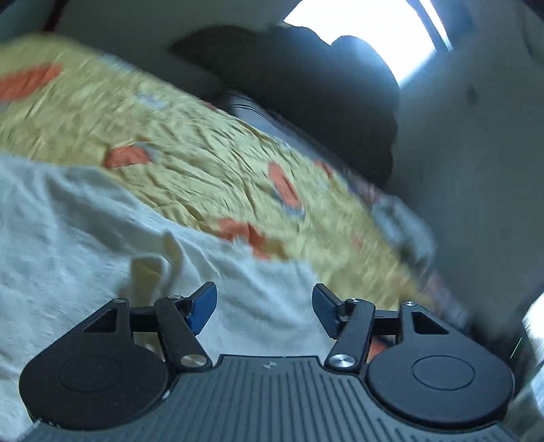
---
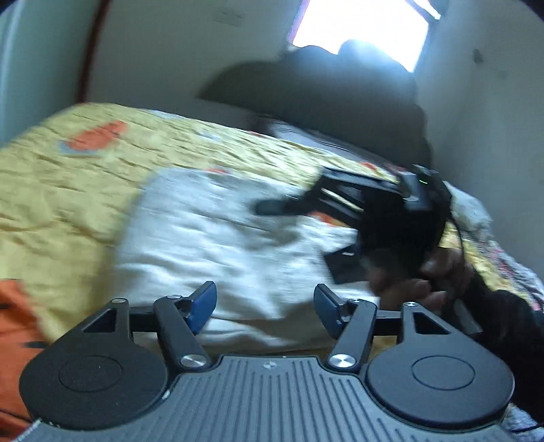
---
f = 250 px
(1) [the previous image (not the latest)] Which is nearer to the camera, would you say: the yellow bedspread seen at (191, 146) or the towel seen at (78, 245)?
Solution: the towel
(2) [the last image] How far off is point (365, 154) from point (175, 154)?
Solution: about 55.7 in
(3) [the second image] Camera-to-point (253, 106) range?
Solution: about 52.8 in
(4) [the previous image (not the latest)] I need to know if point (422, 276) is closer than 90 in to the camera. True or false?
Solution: true
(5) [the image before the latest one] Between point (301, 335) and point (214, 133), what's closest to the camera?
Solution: point (301, 335)
